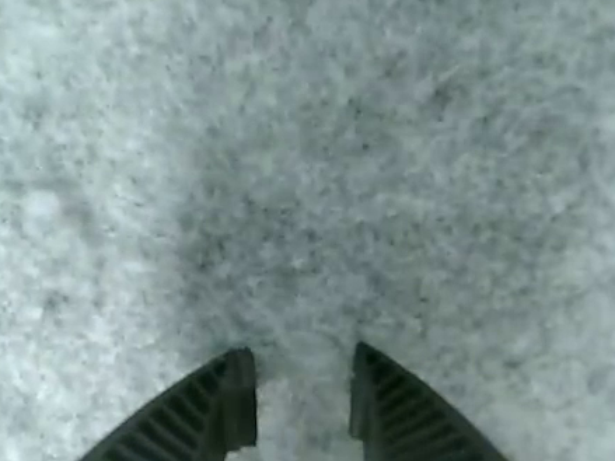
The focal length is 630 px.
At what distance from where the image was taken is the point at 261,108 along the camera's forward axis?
109 mm

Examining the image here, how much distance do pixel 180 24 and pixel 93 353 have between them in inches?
2.42

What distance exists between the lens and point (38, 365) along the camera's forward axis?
118mm

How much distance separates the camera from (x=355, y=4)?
106mm

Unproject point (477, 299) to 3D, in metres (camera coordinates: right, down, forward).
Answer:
(0.032, 0.013, 0.119)

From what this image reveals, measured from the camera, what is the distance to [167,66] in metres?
0.107

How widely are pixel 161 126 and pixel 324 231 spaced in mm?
34

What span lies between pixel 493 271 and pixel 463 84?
1.35 inches

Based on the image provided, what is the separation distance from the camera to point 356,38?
4.23 inches

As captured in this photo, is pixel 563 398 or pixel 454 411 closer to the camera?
pixel 454 411

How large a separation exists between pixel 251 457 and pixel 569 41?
9.6cm

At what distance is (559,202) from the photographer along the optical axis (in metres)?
0.116

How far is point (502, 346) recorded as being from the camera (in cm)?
12.2

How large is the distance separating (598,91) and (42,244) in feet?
0.331

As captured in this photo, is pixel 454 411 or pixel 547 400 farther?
pixel 547 400

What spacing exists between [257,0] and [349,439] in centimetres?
8.3

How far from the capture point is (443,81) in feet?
0.360

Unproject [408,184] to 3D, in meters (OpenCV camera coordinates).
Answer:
(0.018, -0.008, 0.113)

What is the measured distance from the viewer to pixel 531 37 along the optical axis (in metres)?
0.109

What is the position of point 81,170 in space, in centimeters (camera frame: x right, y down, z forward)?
(-3.9, -1.0, 11.0)
